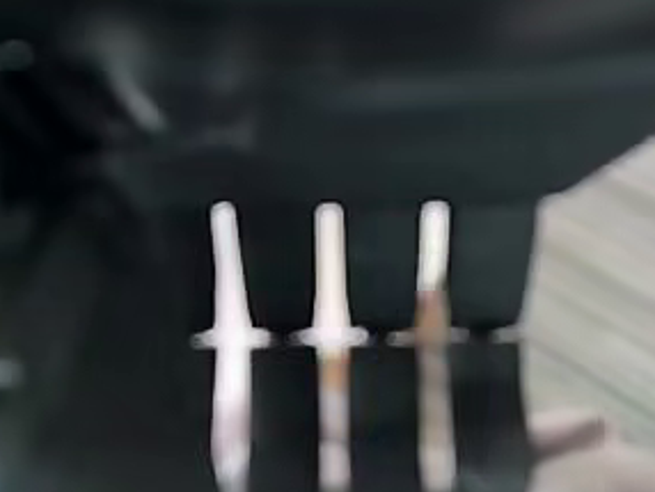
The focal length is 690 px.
<question>What depth would a depth sensor at the camera report for point (x=482, y=364) (cm)? Roughly is fine. Use a full sentence.</question>
<answer>From the look of it, point (x=482, y=364) is 10cm from the camera.</answer>
<question>What is the distance between point (x=431, y=282) and point (x=642, y=355), measured point to point (cm)? Roughly is fine. Use a full sentence.</question>
<answer>Point (x=642, y=355) lies at a distance from point (x=431, y=282) of about 73cm.</answer>
<question>Need depth of point (x=150, y=101) from the camera. (Unit: cm) Roughly is fine. Use a full sentence.</question>
<answer>The estimated depth of point (x=150, y=101) from the camera is 6cm.</answer>
<question>Quick one: depth of point (x=587, y=165) (cm)? Roughly is fine. Use a full sentence.</question>
<answer>From where the picture was taken, point (x=587, y=165) is about 7cm away.</answer>
<question>Camera distance of point (x=186, y=218) (cm)? Roughly is fine. Use a full sentence.</question>
<answer>The camera sees point (x=186, y=218) at a depth of 8cm.</answer>
